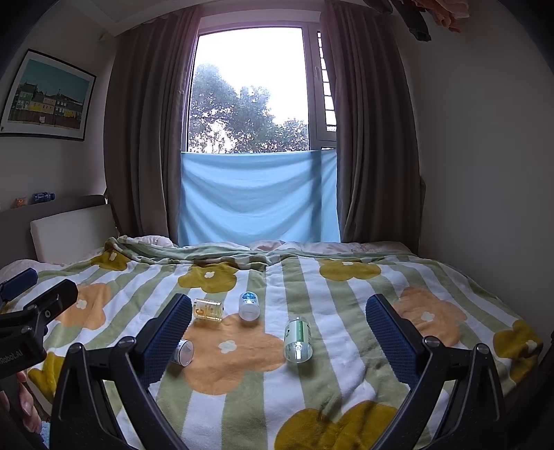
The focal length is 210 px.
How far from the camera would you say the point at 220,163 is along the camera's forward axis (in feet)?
3.946

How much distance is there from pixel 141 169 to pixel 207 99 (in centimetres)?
68.0

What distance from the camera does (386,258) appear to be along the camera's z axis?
2.785 feet

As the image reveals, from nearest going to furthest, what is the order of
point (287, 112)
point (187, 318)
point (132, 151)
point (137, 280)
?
point (187, 318), point (137, 280), point (132, 151), point (287, 112)

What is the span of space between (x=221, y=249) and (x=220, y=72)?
1.299 metres

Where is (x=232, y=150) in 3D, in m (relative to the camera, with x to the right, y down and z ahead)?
(-0.289, -0.550, 1.281)

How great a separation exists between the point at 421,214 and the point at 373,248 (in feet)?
1.355

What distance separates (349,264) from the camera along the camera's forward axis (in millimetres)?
739

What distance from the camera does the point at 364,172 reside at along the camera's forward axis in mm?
1108

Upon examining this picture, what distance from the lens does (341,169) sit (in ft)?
3.762

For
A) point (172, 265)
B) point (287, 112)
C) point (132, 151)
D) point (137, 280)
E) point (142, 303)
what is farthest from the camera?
point (287, 112)

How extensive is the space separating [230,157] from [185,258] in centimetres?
68.7

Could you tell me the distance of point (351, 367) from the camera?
0.328 meters

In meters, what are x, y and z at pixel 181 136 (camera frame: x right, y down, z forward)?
(-0.593, -0.618, 1.130)

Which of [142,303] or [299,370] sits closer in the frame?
[299,370]

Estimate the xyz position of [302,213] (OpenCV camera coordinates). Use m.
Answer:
(0.160, -0.133, 1.283)

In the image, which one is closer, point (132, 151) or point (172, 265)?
point (172, 265)

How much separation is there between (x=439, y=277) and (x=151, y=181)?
141.5 cm

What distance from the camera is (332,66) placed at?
104.5 cm

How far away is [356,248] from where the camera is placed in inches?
40.92

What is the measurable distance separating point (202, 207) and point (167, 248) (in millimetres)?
440

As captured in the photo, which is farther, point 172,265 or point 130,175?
point 130,175

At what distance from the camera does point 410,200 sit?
1.077 m
